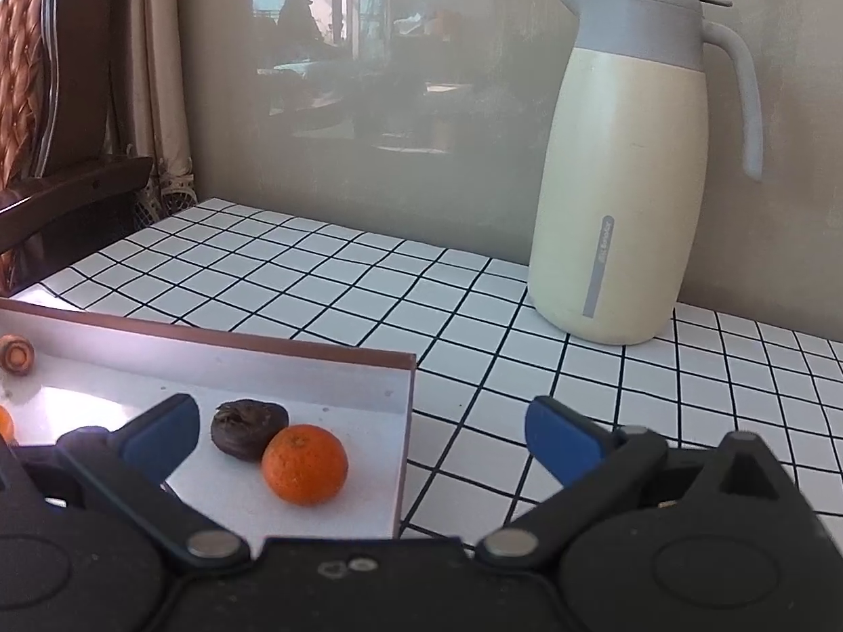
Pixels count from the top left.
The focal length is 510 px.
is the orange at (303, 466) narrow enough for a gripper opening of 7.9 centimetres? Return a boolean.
true
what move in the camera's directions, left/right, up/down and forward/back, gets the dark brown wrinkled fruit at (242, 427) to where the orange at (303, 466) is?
right: 3.6 centimetres, down: 1.0 centimetres and back: 2.9 centimetres
